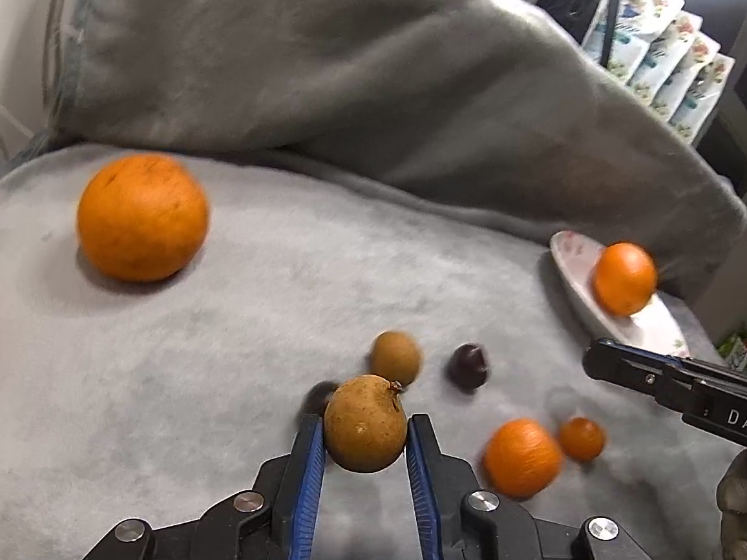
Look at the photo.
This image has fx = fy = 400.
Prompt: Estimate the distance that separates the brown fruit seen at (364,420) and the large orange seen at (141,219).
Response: ~13.3 cm.

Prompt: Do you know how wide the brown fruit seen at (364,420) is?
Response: ~2.3 cm.

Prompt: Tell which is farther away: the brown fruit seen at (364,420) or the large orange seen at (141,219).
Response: The large orange.

